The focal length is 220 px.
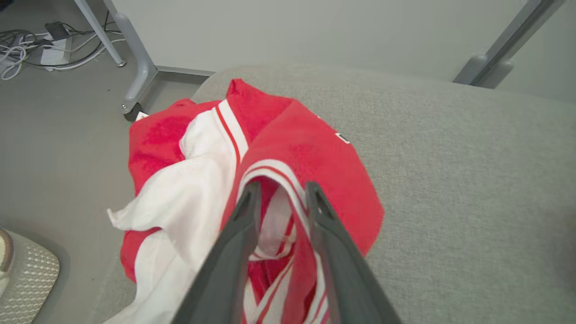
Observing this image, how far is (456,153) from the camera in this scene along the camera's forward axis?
0.736 feet

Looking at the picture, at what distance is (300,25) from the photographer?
0.545 meters

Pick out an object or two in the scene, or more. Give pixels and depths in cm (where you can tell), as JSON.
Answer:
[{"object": "metal table leg", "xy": [144, 69], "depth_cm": 70.6}, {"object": "jersey", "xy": [315, 157]}]

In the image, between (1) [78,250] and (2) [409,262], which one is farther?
(1) [78,250]

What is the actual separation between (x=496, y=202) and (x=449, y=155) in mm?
56

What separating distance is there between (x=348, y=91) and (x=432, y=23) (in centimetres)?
39.7

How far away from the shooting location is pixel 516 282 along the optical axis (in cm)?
16.0

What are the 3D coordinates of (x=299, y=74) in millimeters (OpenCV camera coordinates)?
(18, -109, 306)

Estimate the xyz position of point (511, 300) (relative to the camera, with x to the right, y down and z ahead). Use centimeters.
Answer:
(16.9, 10.9, 15.4)

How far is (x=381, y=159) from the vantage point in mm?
218

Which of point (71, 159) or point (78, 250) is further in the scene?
point (71, 159)

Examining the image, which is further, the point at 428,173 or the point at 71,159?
the point at 71,159

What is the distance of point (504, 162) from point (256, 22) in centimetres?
56.3

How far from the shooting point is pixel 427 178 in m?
0.207

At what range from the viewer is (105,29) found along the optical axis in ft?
2.910

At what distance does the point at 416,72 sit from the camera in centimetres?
60.6

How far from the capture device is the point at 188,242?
137 millimetres

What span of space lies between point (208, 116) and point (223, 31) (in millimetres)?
496
